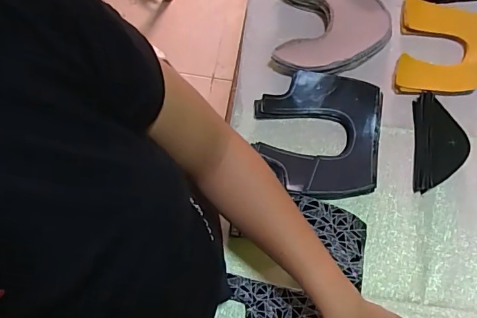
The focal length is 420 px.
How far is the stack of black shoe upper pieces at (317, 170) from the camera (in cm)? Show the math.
Opposite edges: (252, 146), (378, 146)
True span ~ 18.6 cm
Span in the image = 378 - 252 = 126 px
Depth = focal length * true span / span in the image = 420 * 18.6 / 126 = 62.0 cm
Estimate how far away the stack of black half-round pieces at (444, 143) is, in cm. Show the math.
Opposite edges: (426, 92), (426, 192)
True span ~ 14.7 cm
Span in the image = 192 - 92 = 100 px
Depth = focal length * true span / span in the image = 420 * 14.7 / 100 = 61.7 cm
